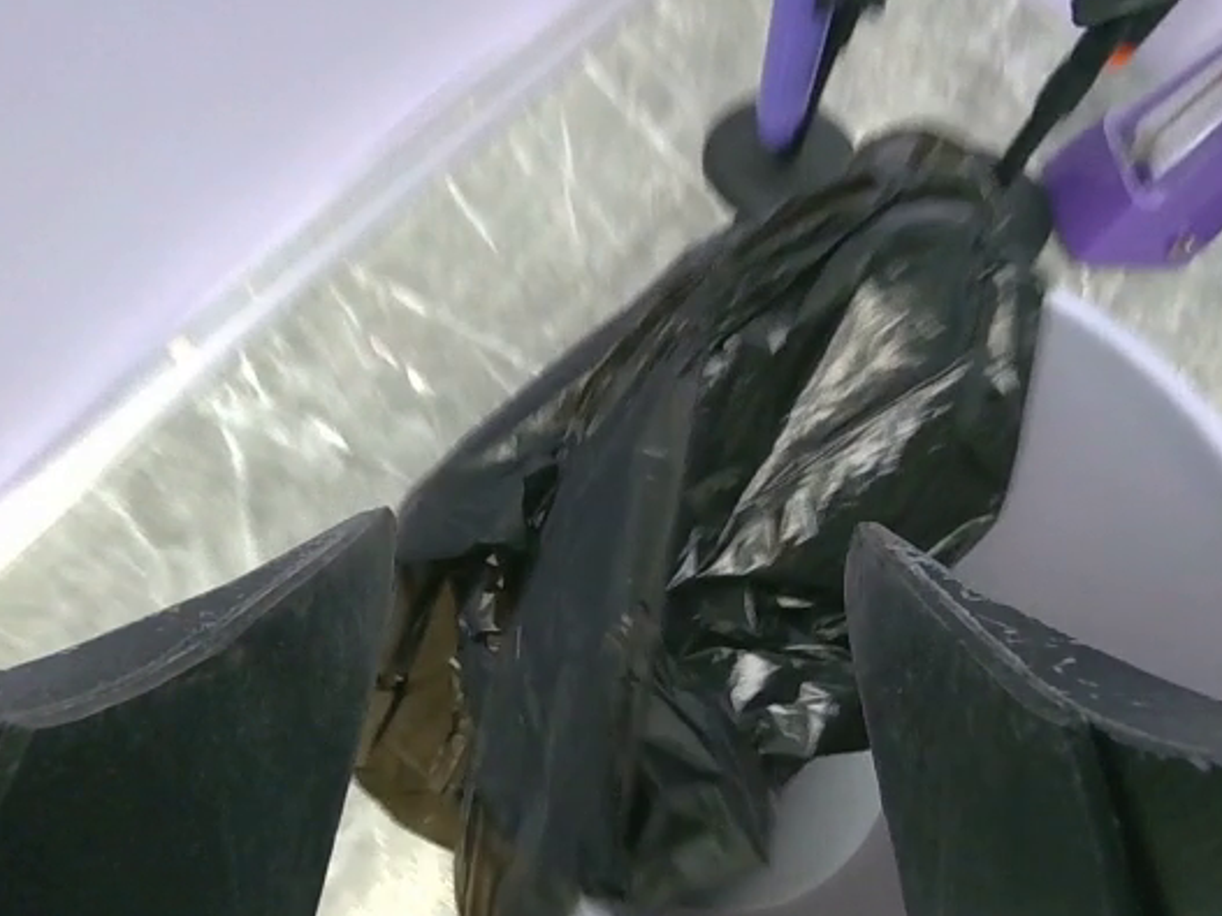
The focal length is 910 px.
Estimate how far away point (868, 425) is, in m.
0.257
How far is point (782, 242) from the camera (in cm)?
26.3
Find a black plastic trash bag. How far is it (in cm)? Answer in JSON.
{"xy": [615, 669], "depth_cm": 19.7}
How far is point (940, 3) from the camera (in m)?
0.754
